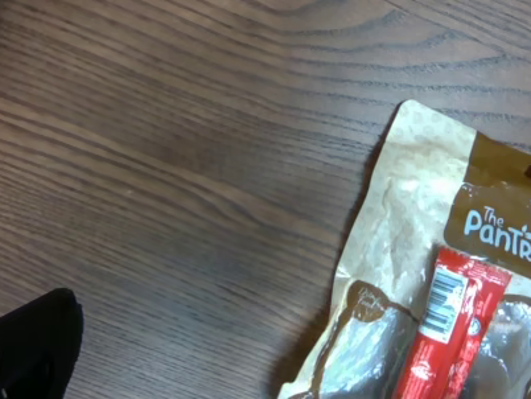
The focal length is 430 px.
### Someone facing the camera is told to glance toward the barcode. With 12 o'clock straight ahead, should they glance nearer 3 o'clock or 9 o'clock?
9 o'clock.

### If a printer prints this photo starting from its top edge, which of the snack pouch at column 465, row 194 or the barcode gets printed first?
The snack pouch.

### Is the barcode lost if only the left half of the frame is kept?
Yes.

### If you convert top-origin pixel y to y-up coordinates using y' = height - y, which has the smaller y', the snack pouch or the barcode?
The barcode.

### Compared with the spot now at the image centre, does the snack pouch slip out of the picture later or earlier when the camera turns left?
Earlier.

